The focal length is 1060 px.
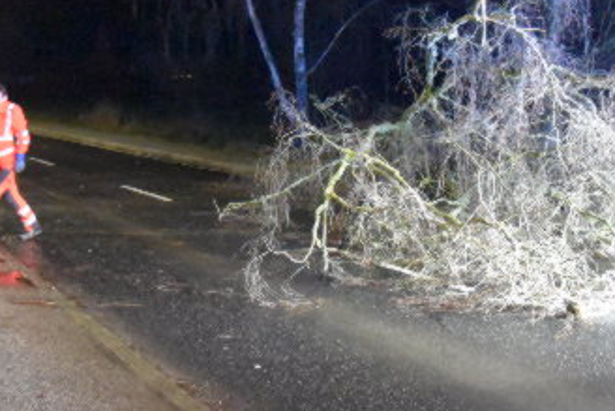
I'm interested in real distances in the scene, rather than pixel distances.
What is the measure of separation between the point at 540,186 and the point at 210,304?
3.15 meters

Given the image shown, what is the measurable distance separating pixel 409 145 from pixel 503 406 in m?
5.00

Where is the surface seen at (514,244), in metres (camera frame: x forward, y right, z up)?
(9.08, 1.79, -0.34)

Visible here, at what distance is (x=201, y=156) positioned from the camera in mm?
26295

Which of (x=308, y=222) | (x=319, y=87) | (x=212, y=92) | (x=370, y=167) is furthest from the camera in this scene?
(x=212, y=92)

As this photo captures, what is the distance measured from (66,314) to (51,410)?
8.56 ft

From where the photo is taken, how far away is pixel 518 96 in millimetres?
9758

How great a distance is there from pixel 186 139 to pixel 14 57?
106ft

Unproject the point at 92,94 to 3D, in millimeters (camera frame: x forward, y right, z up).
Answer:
(50283, -10117, 5227)

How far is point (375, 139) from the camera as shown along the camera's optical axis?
11.3 meters

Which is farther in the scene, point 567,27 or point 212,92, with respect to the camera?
point 212,92

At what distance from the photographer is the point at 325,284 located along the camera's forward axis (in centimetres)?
1015

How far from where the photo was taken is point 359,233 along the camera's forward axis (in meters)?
10.7

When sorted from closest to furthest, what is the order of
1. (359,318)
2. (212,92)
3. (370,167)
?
(359,318) < (370,167) < (212,92)

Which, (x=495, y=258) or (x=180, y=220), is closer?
(x=495, y=258)

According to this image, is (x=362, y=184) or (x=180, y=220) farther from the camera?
(x=180, y=220)

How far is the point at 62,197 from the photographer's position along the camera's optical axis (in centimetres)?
1689

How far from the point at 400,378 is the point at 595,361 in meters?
1.44

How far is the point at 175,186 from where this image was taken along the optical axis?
1929cm

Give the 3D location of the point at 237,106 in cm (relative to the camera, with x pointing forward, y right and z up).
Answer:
(4108, -271, 385)

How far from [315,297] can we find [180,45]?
3668 cm

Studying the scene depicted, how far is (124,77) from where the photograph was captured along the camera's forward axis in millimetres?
48997

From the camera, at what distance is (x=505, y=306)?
29.5 ft
